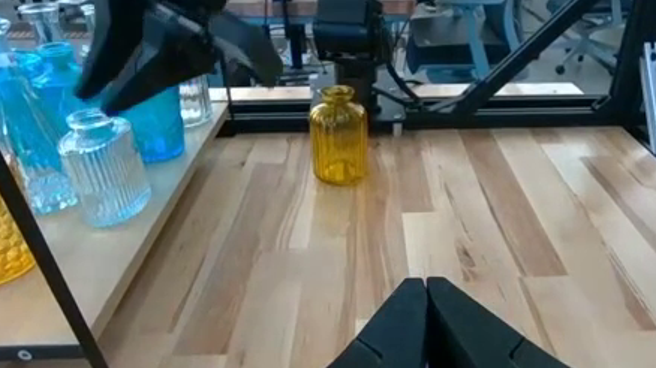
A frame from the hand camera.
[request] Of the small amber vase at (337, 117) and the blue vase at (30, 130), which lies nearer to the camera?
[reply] The blue vase.
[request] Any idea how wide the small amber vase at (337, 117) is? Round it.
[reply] Maybe 6 centimetres.
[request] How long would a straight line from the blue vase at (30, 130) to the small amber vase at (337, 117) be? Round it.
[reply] Straight line: 27 centimetres.
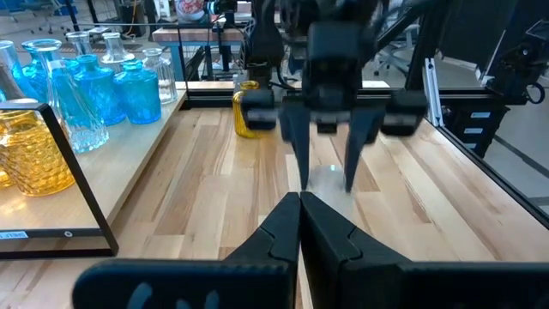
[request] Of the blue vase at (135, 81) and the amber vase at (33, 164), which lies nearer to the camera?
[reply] The amber vase.
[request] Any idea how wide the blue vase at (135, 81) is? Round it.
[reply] Maybe 6 centimetres.
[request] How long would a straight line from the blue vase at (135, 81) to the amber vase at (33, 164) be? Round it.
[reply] Straight line: 19 centimetres.
